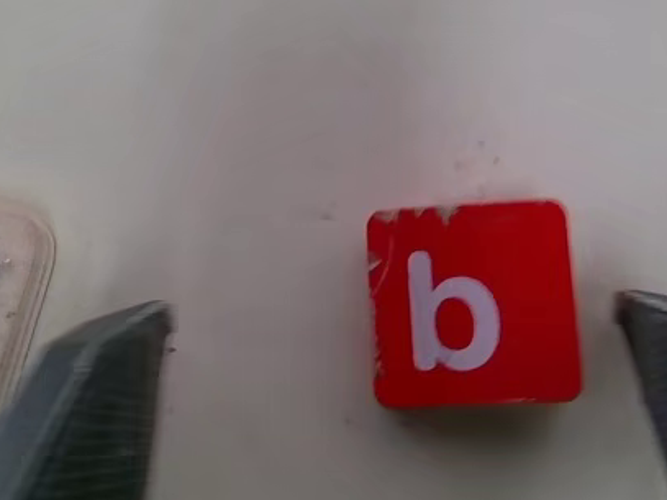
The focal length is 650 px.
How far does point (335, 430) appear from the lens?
10.3cm

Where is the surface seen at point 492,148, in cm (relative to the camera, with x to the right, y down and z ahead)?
(2.8, -1.8, 11.4)

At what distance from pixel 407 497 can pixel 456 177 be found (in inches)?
2.12

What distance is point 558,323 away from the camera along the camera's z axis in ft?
0.31

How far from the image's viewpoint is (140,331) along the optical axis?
0.09 meters

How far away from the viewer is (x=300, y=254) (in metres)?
0.11

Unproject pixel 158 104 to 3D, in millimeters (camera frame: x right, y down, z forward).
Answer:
(-32, -27, 119)

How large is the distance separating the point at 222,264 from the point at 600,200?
65 millimetres

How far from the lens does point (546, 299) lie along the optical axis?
0.10 metres

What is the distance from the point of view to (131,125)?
0.390 ft

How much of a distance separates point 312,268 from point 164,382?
31 millimetres

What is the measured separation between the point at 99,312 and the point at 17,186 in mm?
28

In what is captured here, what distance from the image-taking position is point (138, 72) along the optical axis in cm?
12.1

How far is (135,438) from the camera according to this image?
3.18 inches

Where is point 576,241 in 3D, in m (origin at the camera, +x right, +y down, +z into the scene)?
(0.041, -0.001, 0.109)

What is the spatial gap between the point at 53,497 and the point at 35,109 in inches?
3.26

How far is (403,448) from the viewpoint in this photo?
0.10 metres
